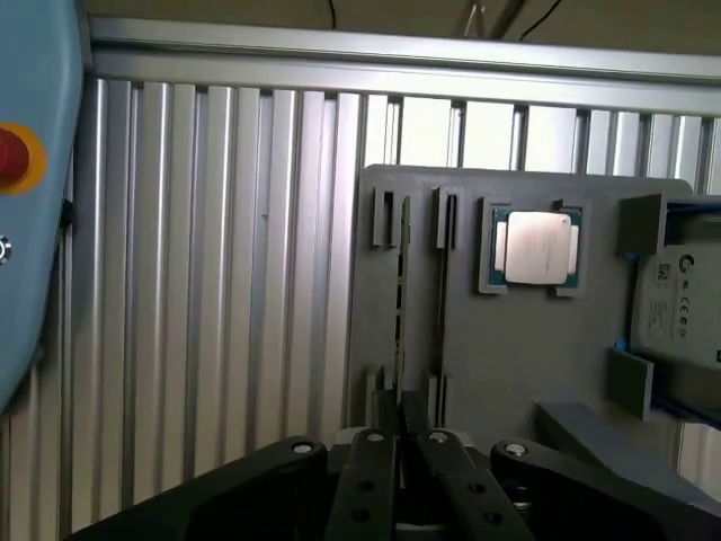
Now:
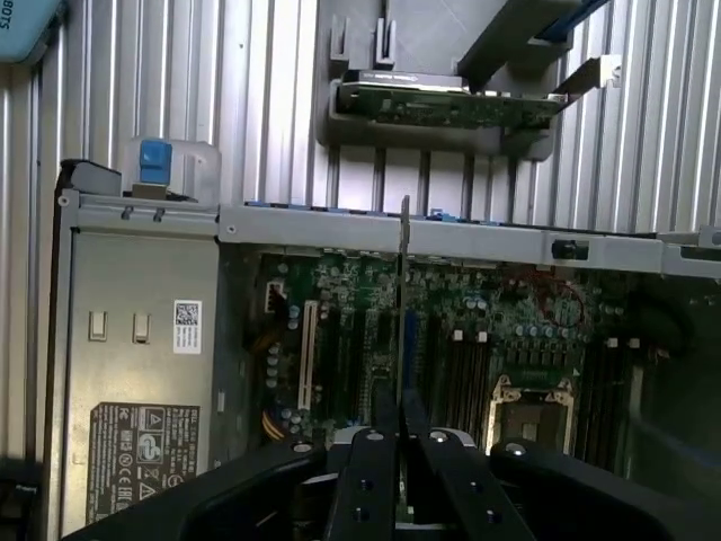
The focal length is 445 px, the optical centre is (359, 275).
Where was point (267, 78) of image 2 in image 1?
[283, 425]
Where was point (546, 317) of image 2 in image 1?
out of view
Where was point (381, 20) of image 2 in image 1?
[433, 376]
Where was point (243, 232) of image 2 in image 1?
out of view
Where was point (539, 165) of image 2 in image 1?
hidden
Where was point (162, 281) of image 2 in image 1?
out of view
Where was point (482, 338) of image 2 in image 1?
out of view
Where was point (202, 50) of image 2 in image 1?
[201, 393]
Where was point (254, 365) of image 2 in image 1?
out of view
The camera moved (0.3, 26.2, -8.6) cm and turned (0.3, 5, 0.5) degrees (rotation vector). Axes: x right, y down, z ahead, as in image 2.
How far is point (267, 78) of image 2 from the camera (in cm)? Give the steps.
Same point in image 1: (283, 425)
Lens distortion: small
Corrected for the turn = (283, 425) rotated by (-0.3, -5, -0.5) degrees = (244, 431)
Disparity in y = 431 − 78 = 353 px
Pixels from centre = 431 − 275 = 156 px
Depth = (focal length × move down − pixels from centre × move ahead) / disparity = (445 × 26.2 − 156 × (-8.6)) / 353 = (11659 − (-1341.6)) / 353 = 13000.6 / 353 = 36.8 cm
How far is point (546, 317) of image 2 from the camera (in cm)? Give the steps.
Same point in image 1: out of view, so can't triangulate
Depth ≈ 38.1 cm
